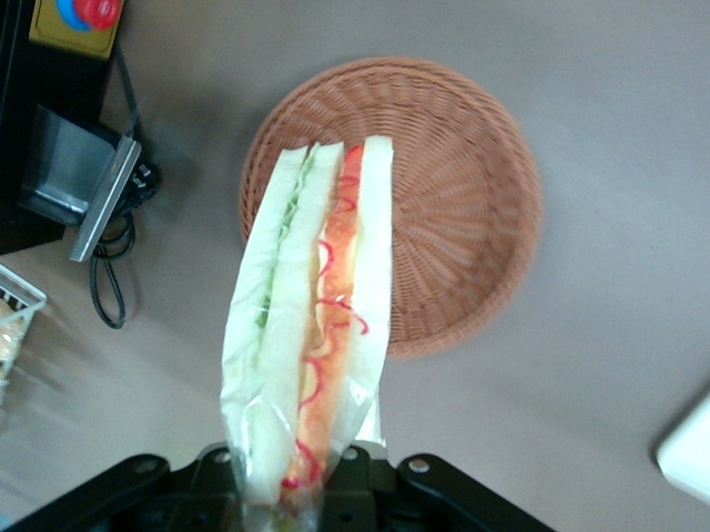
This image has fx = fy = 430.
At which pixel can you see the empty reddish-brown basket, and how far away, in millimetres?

[456, 211], 443 millimeters

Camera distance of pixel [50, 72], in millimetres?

roughly 424 millimeters

